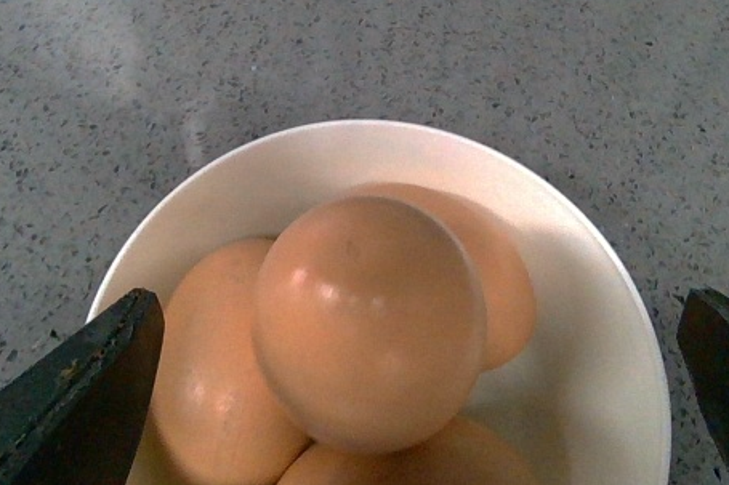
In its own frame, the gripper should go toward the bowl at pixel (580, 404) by 0.042 meters right and 0.046 meters down.
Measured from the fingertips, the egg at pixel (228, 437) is 0.050 meters away.
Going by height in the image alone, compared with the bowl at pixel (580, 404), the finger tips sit higher.
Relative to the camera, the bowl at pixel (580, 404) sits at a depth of 0.140 meters.
